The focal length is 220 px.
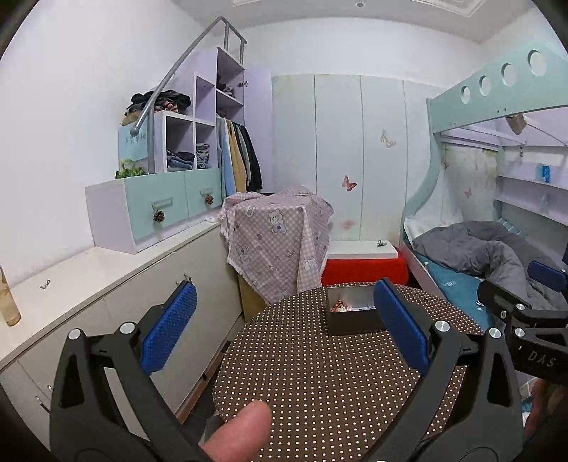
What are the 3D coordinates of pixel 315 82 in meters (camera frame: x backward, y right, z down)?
(-1.591, 0.261, -1.165)

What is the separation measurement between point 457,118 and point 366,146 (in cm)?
80.9

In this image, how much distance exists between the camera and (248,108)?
1.662m

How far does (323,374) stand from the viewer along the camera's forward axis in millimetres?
306

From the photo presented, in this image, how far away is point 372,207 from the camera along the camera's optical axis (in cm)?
176.4

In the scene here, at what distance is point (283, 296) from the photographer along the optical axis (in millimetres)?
1226

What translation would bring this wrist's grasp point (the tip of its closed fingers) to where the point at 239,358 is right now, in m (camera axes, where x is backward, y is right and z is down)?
(-0.216, -0.086, 0.227)

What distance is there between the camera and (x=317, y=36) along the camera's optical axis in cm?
146.3

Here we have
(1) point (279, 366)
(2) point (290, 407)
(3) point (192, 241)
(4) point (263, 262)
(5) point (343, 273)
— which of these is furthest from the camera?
(5) point (343, 273)

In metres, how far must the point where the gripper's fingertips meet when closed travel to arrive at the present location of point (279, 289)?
1.156

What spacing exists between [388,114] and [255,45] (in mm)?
1368

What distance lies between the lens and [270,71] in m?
1.620

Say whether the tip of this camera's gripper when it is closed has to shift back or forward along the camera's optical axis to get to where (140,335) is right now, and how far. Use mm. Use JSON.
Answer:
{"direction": "back", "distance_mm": 68}

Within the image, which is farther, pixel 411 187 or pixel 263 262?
pixel 411 187

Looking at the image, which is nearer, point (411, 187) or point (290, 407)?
point (290, 407)

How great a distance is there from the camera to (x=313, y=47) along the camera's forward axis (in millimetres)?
1503

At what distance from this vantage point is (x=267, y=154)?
5.743 ft

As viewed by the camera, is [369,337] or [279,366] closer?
[279,366]

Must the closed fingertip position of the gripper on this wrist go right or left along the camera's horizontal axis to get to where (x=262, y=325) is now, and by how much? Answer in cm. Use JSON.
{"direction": "left", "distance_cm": 4.9}

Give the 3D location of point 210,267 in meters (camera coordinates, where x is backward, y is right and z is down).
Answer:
(-1.056, -0.381, 0.244)

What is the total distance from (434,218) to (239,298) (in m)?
1.754

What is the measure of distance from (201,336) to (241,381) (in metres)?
0.777

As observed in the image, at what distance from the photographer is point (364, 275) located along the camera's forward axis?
154.8 centimetres

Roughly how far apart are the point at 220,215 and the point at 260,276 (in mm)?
420

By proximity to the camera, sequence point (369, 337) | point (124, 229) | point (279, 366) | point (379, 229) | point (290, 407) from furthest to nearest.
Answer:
point (379, 229) > point (124, 229) > point (369, 337) > point (279, 366) > point (290, 407)

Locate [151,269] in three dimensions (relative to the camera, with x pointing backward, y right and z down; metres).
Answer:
(-0.655, -0.469, 0.174)

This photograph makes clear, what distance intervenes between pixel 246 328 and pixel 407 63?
2240 millimetres
